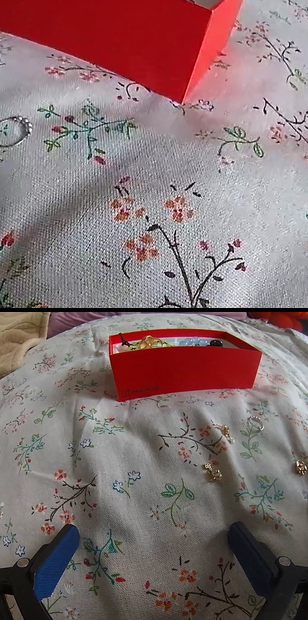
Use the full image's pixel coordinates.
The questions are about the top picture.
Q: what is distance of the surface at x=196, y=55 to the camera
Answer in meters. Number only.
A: 0.160
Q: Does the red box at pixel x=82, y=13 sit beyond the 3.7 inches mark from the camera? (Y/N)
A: Y
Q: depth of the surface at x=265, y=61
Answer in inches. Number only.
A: 9.2
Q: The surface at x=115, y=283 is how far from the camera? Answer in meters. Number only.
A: 0.105
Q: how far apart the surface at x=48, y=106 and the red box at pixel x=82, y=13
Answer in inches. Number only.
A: 2.2
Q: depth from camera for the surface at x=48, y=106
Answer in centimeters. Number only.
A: 15.6
